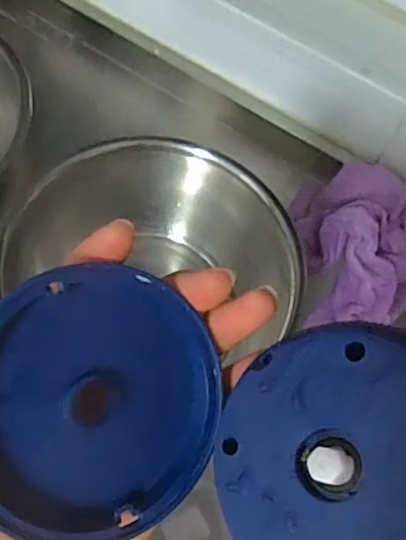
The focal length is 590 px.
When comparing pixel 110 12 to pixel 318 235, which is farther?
pixel 110 12

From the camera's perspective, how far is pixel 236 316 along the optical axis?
0.634 ft

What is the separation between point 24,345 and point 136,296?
0.039 m

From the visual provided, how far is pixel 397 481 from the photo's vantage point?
15.5 centimetres

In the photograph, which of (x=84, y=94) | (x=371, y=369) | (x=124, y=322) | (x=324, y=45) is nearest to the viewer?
(x=371, y=369)

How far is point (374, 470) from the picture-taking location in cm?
15.9

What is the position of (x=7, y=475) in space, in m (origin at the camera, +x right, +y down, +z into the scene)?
(-0.060, 0.063, 0.168)

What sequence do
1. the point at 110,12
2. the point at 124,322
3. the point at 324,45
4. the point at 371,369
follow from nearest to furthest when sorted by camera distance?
the point at 371,369 → the point at 124,322 → the point at 324,45 → the point at 110,12

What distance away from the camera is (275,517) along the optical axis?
0.553 ft

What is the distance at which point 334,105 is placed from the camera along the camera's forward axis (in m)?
0.658

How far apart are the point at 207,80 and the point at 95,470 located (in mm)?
603

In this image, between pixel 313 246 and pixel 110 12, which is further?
pixel 110 12

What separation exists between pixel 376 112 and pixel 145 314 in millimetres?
517

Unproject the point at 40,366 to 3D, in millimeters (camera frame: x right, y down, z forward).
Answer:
(-51, 31, 177)

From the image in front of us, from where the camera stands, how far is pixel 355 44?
2.121ft

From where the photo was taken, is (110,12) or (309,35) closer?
(309,35)

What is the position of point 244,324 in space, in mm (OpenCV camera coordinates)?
(13, 19, 193)

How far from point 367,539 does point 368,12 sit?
1.968 ft

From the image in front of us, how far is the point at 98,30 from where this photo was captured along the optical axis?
761mm

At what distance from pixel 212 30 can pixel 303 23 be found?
0.094 meters

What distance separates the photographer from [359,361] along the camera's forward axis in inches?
6.68

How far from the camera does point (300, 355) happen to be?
181 mm

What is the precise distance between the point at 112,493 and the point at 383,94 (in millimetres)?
535
